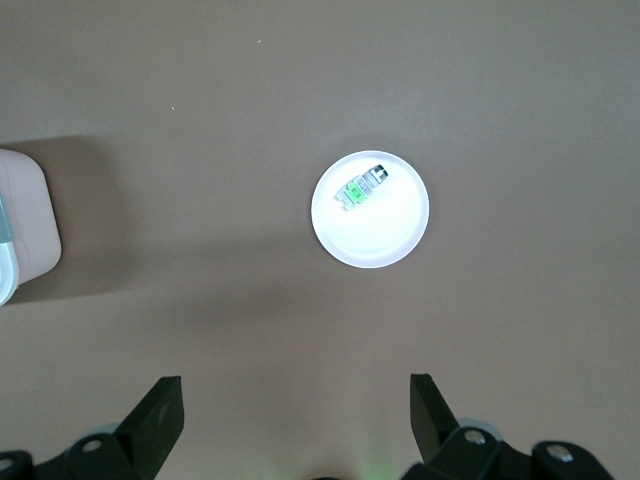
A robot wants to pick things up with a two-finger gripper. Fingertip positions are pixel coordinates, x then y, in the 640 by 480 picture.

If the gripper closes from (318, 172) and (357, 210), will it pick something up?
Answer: Yes

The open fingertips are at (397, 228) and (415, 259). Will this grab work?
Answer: Yes

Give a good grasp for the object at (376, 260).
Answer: [[359, 148], [368, 204]]

